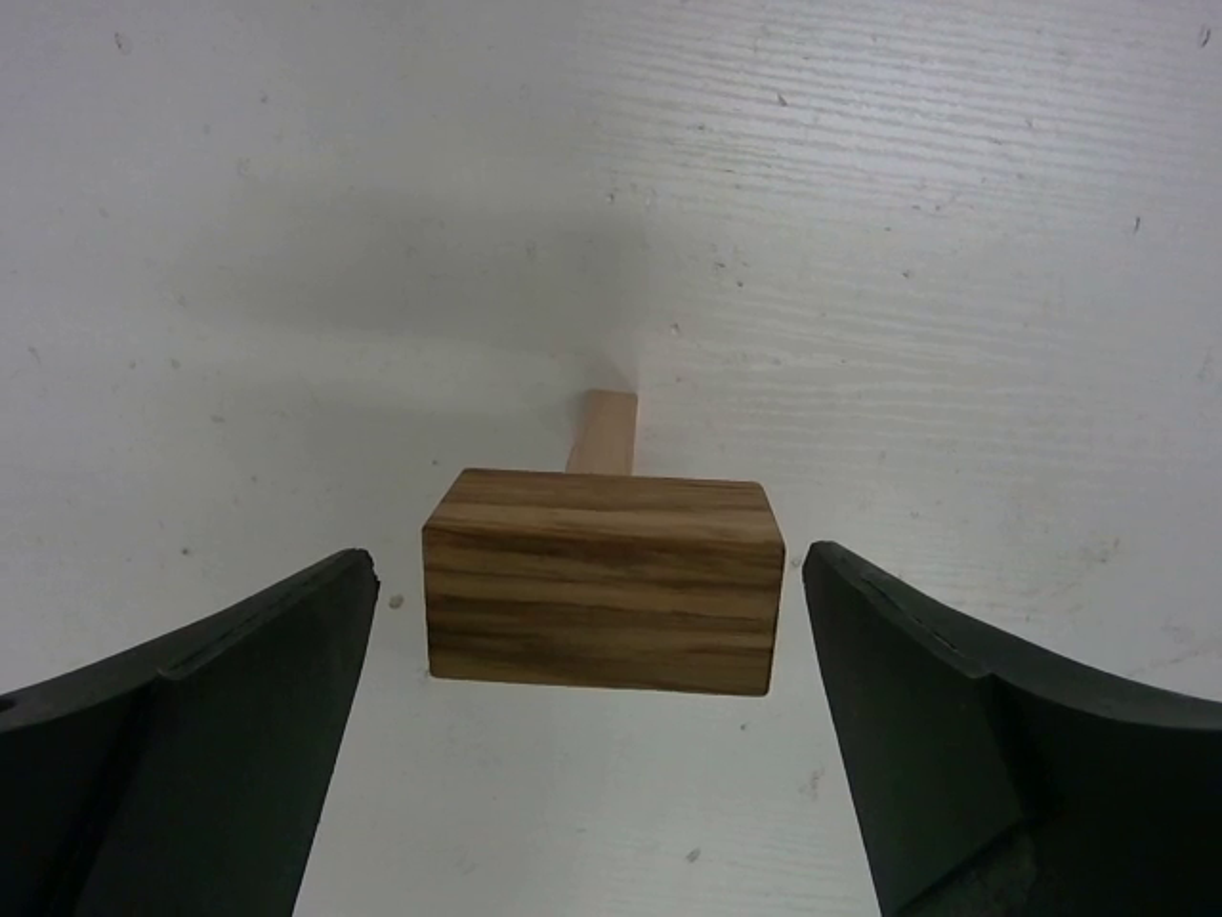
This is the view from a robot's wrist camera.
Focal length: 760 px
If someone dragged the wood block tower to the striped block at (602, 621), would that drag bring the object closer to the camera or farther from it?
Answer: Closer.
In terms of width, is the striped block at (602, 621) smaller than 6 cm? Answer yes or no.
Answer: Yes.
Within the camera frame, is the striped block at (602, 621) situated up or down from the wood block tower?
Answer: Down.
